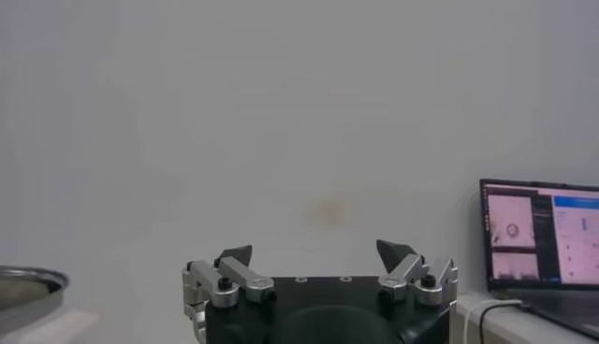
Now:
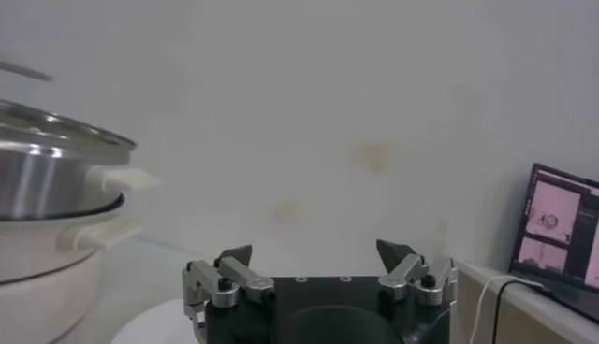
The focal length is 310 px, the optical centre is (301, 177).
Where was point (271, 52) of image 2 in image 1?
[206, 137]
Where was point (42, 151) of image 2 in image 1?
out of view
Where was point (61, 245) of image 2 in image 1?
out of view
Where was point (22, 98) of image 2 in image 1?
out of view
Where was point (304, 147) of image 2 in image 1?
[259, 220]
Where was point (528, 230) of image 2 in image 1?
[494, 244]
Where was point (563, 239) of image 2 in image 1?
[529, 244]
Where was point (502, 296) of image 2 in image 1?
[483, 327]
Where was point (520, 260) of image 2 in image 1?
[496, 276]
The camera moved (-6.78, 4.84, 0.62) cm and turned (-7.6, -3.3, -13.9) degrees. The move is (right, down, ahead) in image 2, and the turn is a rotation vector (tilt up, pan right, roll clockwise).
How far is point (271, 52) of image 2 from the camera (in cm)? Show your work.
Same point in image 1: (206, 137)
Lens distortion: small
Without the rotation = (206, 137) rotated by (7.6, 3.3, 13.9) degrees = (240, 75)
Parallax in x = 240 - 271 = -31 px
Pixels from centre = 240 - 301 = -61 px
Depth = (focal length · move right - pixels from centre · move ahead) / parallax = (310 · (-6.78) - (-61) · 0.62) / (-31) = (-2101.8 - (-37.82)) / (-31) = -2063.98 / (-31) = 66.6 cm
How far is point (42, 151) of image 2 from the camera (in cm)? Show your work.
Same point in image 1: out of view, so can't triangulate
Depth by eye ≈ 24.9 cm
